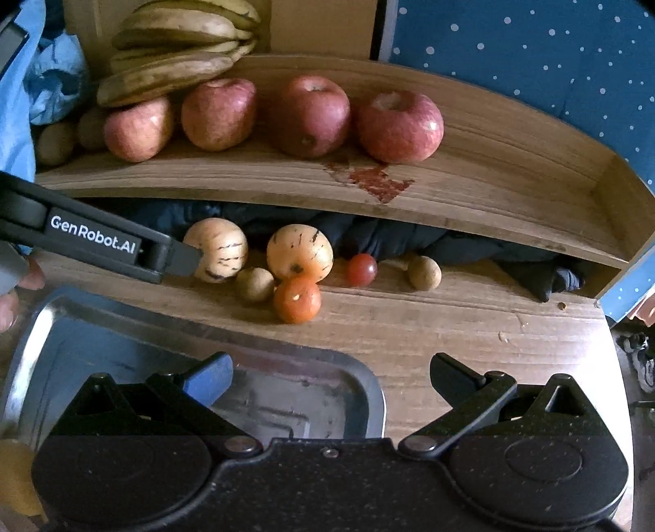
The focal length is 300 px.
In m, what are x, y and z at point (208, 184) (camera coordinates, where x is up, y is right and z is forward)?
(0.072, -0.090, 0.205)

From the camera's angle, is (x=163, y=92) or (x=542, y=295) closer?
(x=163, y=92)

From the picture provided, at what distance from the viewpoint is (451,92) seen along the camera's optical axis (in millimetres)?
216

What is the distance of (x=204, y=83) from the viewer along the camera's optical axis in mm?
190

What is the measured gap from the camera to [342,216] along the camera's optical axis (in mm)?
233

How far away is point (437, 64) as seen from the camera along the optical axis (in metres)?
0.207

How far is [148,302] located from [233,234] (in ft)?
0.311

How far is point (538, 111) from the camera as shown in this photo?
0.683 feet

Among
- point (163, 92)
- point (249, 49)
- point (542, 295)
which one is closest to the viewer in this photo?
point (163, 92)

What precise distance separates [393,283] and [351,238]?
0.165 feet

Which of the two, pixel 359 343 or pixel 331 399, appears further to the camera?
pixel 359 343

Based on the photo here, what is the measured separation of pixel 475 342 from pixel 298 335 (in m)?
0.138

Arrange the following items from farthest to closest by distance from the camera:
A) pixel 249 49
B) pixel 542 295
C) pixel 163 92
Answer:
pixel 542 295 → pixel 249 49 → pixel 163 92

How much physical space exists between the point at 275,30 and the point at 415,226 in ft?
0.691

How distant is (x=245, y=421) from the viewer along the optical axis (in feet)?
0.574

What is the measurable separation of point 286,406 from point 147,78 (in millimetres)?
250

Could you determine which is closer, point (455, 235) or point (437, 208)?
point (437, 208)

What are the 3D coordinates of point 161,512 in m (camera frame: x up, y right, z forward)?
(-0.037, -0.027, 0.033)

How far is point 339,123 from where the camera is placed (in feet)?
0.650

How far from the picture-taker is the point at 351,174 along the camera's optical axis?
219 mm

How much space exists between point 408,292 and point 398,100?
0.152 m

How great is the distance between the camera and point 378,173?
22.3 centimetres

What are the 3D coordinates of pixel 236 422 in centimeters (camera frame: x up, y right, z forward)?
(-9.0, -6.0, 17.4)
